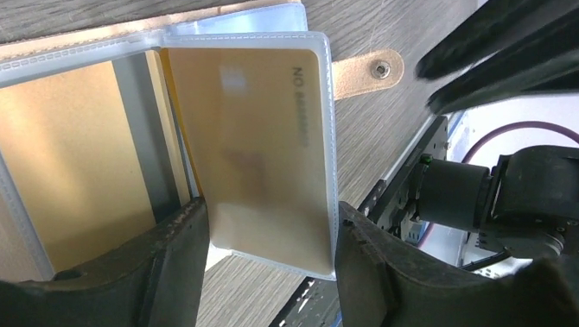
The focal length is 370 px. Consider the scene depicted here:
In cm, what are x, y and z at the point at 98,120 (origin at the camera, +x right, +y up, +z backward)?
(-5.5, 1.2, -10.4)

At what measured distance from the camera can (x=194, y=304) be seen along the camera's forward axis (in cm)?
12.0

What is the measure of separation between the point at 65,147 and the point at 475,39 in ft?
0.388

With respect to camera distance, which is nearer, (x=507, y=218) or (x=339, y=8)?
(x=339, y=8)

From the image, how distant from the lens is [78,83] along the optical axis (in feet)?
0.321

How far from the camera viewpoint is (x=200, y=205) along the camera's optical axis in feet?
0.432

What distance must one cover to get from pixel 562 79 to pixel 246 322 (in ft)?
0.565

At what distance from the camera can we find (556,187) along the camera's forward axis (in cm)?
28.7

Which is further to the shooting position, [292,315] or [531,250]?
[531,250]

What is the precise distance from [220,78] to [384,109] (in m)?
0.213

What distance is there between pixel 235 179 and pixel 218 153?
0.011 metres

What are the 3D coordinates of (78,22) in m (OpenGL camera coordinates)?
(-0.060, 0.040, -0.103)

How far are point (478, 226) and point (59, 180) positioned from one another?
0.327 m

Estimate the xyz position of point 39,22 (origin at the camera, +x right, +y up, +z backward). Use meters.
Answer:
(-0.066, 0.037, -0.095)

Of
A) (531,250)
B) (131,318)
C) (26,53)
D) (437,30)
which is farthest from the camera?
(437,30)

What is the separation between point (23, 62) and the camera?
0.087 m

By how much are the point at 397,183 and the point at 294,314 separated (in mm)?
158

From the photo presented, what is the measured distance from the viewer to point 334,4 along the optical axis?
0.213m

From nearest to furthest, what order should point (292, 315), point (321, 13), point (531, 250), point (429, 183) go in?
point (321, 13) → point (292, 315) → point (531, 250) → point (429, 183)

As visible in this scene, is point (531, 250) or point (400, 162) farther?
point (400, 162)

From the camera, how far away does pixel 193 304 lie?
11.8cm

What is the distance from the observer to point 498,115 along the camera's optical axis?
607 mm

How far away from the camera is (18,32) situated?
91 mm
